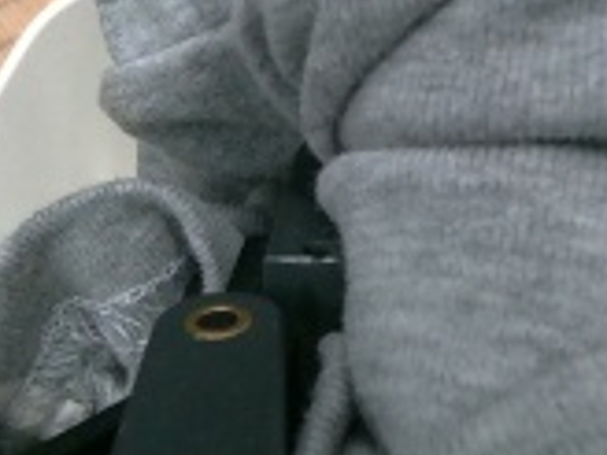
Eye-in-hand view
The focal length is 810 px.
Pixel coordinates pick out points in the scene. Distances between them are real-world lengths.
How long would a straight line from pixel <464, 94> to pixel <479, 275> be?
0.015 m
I want to know how far pixel <360, 160> is from the camera.
0.074 m
Range to pixel <312, 75>?
0.076 m
